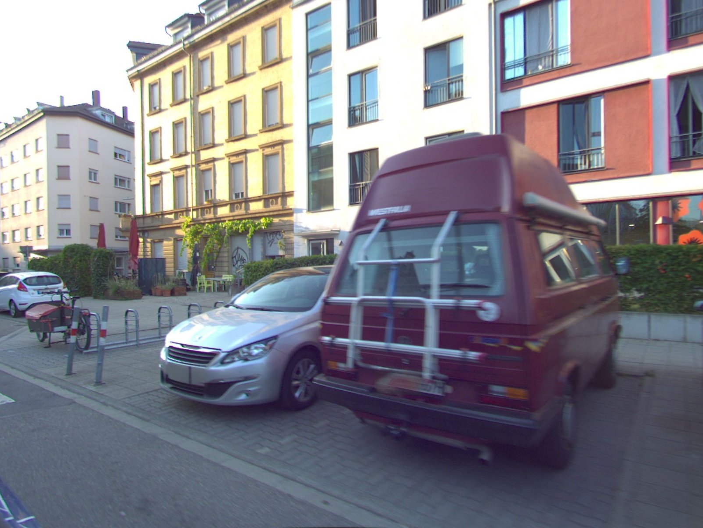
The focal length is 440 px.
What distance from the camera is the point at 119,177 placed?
47277mm

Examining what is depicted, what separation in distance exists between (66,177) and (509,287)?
4942cm

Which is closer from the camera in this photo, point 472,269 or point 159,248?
point 472,269

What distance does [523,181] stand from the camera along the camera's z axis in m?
3.04

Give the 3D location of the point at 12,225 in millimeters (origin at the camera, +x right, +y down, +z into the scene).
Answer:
(-37859, -4223, 47727)

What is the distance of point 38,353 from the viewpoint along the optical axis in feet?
24.9

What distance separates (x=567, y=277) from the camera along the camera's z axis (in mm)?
3836

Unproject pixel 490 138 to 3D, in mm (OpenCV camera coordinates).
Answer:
(1057, -927, 3365)

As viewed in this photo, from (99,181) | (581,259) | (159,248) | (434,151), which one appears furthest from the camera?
(99,181)

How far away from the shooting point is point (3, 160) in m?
49.7

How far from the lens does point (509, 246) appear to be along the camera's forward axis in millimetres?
2852

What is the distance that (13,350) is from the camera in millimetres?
7981

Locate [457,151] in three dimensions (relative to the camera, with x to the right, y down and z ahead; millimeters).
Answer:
(815, -844, 3395)

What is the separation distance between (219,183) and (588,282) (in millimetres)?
23971

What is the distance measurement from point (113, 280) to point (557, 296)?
20.0m

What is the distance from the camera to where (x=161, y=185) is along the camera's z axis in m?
29.7

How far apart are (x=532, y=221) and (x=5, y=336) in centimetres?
1170

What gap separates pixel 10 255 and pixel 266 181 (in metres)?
41.4

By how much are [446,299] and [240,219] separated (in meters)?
23.0

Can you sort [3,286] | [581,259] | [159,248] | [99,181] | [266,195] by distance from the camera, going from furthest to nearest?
[99,181], [159,248], [266,195], [3,286], [581,259]

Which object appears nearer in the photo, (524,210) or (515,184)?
(524,210)

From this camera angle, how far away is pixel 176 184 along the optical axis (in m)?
28.9

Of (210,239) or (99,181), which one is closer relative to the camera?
(210,239)
